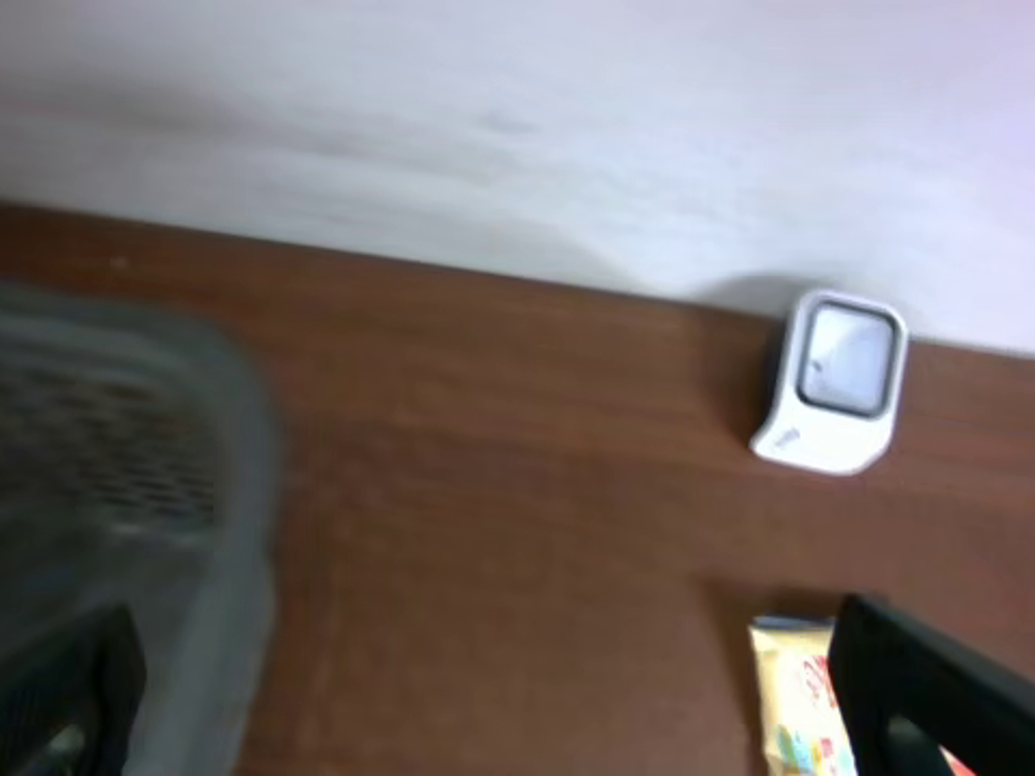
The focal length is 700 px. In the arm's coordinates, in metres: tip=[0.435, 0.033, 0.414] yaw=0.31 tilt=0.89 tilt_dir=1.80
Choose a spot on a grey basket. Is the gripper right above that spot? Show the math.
Grey basket: at (42, 445)
Where the gripper would land: (425, 698)
Offset right in the picture ~ -0.225 m
Offset up in the picture ~ 0.126 m
Picture right, in the arm's axes = (cos(yaw), sin(yaw)) = (cos(0.31), sin(0.31)) = (0.952, 0.305)
Picture up, in the arm's axes = (-sin(yaw), cos(yaw)) = (-0.305, 0.952)
Move = offset right * picture right + offset up * picture up = -0.225 * (0.952, 0.305) + 0.126 * (-0.305, 0.952) = (-0.253, 0.051) m
Target = tip + move = (0.435, 0.033) + (-0.253, 0.051) = (0.182, 0.084) m
Length of the move = sqrt((-0.253)**2 + 0.051**2) = 0.258 m
Lined up (within 0.02 m)? 0.258 >= 0.02, so no
